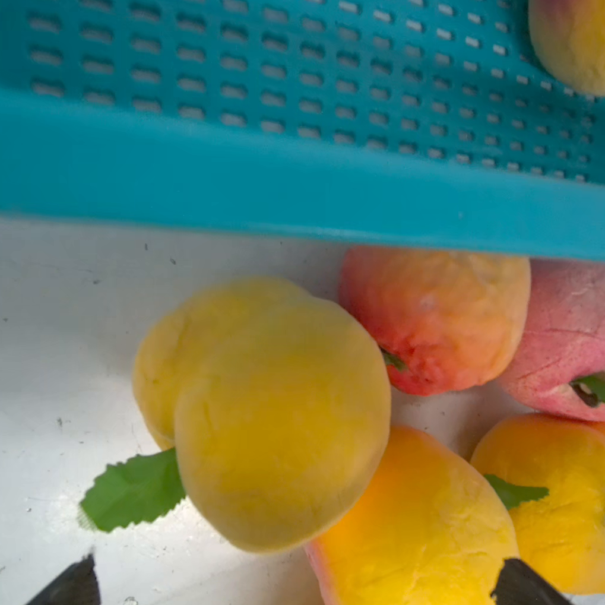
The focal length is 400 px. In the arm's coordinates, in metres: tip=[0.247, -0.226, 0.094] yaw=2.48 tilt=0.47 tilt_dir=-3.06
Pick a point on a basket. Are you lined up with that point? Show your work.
Basket: pixel (130, 172)
Spot straight below the gripper: (276, 562)
Error right in the image ≈ -0.030 m
Error up in the image ≈ 0.078 m
Image right, in the arm's axes = (cos(yaw), sin(yaw)) = (cos(2.48), sin(2.48)) = (-0.789, 0.614)
Image up, in the arm's axes = (-sin(yaw), cos(yaw)) = (-0.614, -0.789)
Move = error right × image right + error up × image up = -0.030 × (-0.789, 0.614) + 0.078 × (-0.614, -0.789) = (-0.024, -0.080) m
Goal = tip + move = (0.247, -0.226) + (-0.024, -0.080) = (0.223, -0.306) m
Length of the move = √((-0.024)² + (-0.080)²) = 0.084 m
Lined up (within 0.02 m)? 0.084 ≥ 0.02, so no
